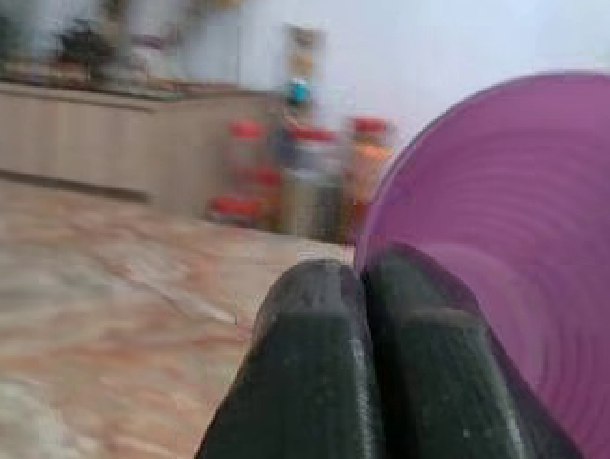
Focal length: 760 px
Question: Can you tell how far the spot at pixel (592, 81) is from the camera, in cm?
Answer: Roughly 12.5 centimeters from the viewpoint.

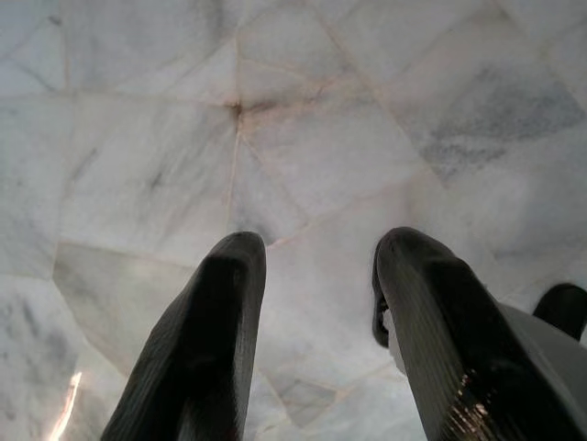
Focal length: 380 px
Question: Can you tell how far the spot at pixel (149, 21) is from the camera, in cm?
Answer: Roughly 78.4 centimeters from the viewpoint.

